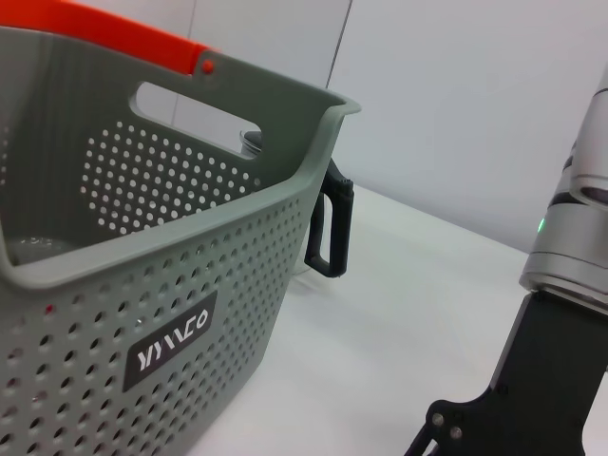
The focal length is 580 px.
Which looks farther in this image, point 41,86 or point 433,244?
point 433,244

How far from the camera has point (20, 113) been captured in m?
0.426

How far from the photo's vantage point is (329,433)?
366 mm

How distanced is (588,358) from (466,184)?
26.06 inches

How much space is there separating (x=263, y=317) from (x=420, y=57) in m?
0.657

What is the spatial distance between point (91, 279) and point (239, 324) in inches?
5.57

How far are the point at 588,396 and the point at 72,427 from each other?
21.8 centimetres

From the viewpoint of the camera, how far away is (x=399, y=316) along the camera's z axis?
21.73 inches

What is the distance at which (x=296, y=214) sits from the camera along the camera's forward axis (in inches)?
12.76

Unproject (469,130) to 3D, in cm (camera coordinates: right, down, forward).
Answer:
(26.0, -15.4, 88.2)

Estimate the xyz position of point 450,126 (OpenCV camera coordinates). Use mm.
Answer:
(234, -162, 892)

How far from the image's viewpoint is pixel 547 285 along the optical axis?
28.7 cm

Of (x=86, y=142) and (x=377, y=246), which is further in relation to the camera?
(x=377, y=246)

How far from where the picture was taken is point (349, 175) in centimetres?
98.5

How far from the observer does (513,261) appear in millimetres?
808

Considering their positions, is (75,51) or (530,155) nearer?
(75,51)

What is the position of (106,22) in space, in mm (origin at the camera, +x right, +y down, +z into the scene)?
(-137, -151, 419)

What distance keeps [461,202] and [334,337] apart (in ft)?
1.673

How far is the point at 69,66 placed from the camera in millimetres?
429

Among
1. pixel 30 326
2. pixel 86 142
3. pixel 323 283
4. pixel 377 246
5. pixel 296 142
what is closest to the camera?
pixel 30 326

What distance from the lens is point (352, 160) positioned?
0.972 metres

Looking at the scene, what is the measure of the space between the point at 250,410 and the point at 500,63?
0.676 m

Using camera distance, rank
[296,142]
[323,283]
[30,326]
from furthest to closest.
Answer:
1. [323,283]
2. [296,142]
3. [30,326]
